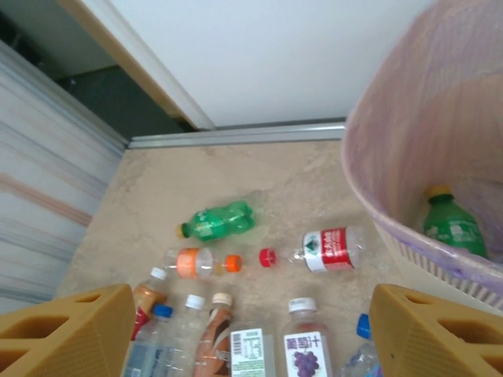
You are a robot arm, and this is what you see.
<question>which direction does the pale pink slotted plastic bin at (425, 125) need to be dragged to reach the red label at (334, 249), right or left?</question>
<answer>left</answer>
<question>Will moving the gripper forward by 5 inches undershoot the red label at the fingertips? Answer yes or no.</question>
<answer>Yes.</answer>
<question>Given the pale pink slotted plastic bin at (425, 125), is the red label down or up from it in the picture?</question>
<answer>down</answer>
